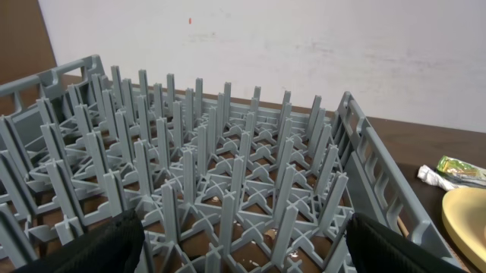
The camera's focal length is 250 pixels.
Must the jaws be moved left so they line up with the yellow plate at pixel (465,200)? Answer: no
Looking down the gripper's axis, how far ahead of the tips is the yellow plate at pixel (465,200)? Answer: about 20.5 cm
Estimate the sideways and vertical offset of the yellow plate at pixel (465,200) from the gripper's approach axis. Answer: right: 31.6 cm and down: 16.4 cm
